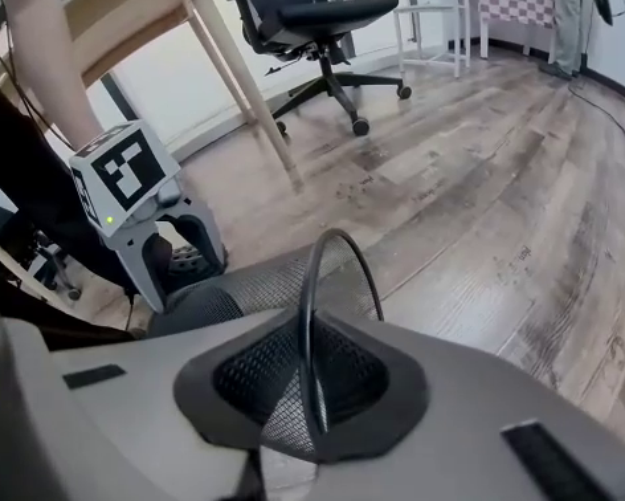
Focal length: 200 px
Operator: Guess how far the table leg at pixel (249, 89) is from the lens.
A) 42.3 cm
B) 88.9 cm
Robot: A
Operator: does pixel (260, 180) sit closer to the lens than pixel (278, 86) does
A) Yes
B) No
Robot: A
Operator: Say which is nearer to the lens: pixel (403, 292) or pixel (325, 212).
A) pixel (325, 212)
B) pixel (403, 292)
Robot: B
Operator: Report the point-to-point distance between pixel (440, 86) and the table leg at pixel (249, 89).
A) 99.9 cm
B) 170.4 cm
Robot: A
